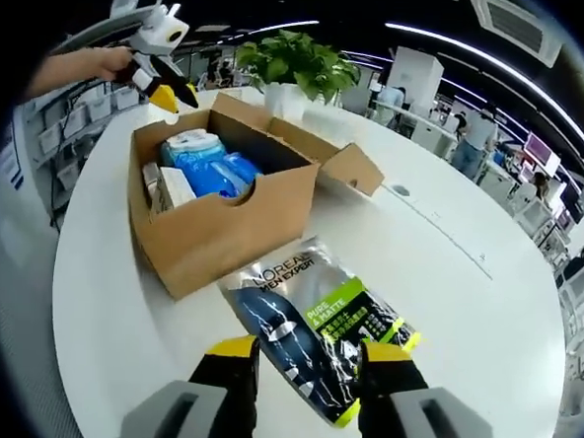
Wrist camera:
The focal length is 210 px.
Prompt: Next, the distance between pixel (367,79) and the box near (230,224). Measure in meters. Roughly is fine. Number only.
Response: 6.43

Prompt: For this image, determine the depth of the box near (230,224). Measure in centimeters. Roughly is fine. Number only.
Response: 15

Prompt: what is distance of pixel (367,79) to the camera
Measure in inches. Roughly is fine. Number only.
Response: 184

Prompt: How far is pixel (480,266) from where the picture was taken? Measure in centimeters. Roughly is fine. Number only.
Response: 24

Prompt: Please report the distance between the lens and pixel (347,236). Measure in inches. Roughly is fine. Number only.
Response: 10

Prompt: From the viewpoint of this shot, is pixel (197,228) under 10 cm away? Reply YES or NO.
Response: NO

